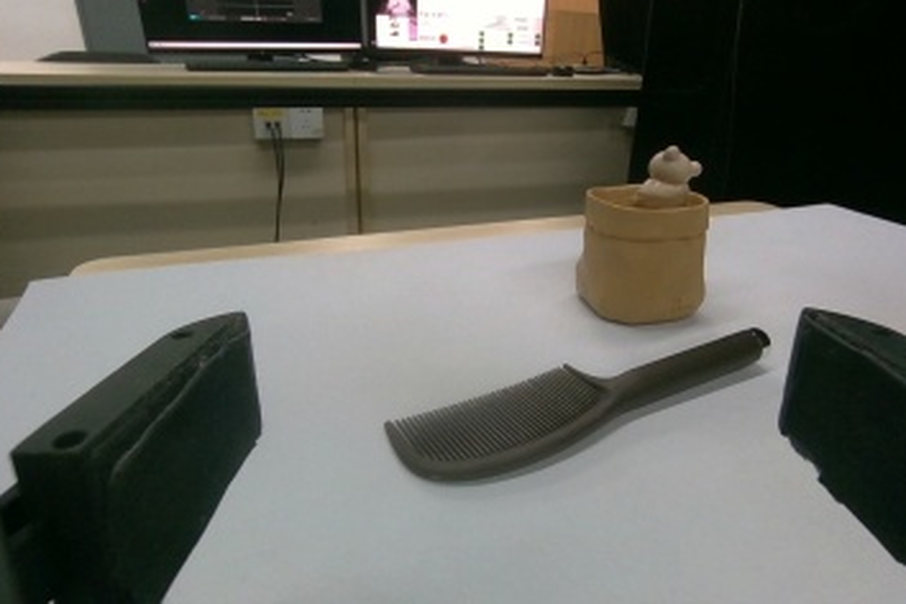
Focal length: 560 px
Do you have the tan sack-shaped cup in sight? yes
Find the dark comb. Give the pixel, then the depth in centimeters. (561, 410), 25.8 centimetres
